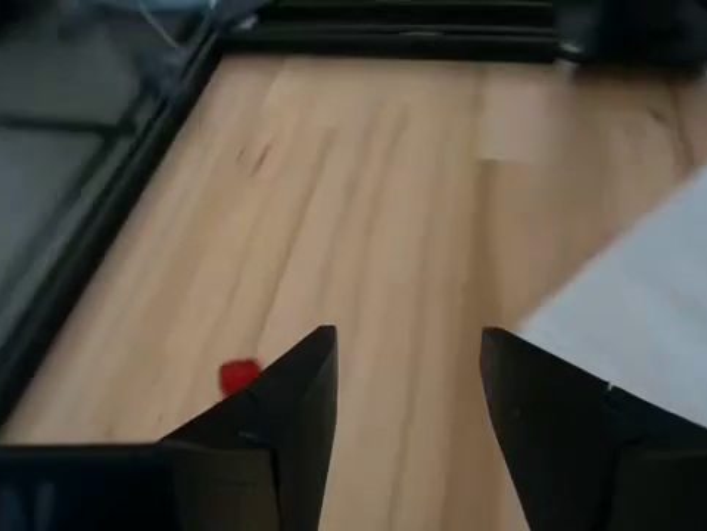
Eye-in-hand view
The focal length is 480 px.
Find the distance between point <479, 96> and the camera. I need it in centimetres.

38.4 cm

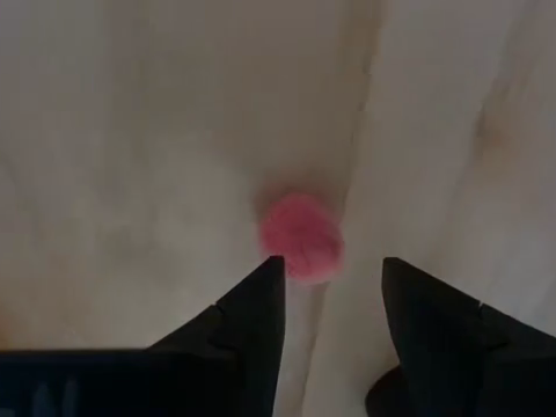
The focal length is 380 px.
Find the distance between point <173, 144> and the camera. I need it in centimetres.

11.8 cm

